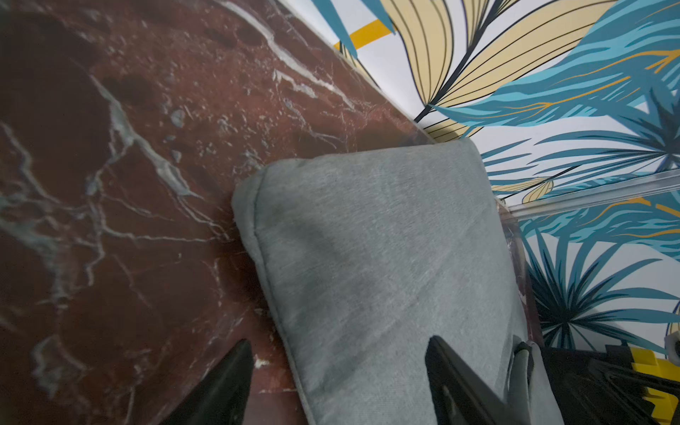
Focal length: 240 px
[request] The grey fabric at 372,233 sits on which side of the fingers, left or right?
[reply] right
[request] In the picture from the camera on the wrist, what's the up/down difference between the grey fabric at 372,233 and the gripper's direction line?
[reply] 1.3 cm up
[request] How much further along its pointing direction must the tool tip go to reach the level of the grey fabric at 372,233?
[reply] 5.9 cm
